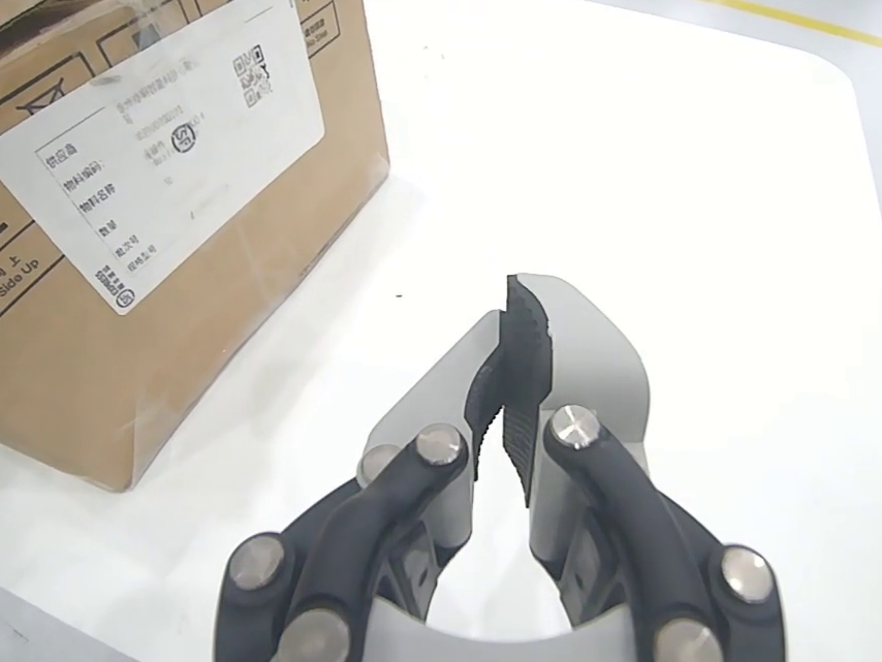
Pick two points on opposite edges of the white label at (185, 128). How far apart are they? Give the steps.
Physical size ≈ 7.2 cm
Edge pixels: (127, 59), (247, 201)
Apparent size = sqrt((247 - 127)^2 + (201 - 59)^2) = 186 px
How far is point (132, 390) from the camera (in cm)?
20.0
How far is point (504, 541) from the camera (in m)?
0.221
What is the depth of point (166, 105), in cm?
17.0
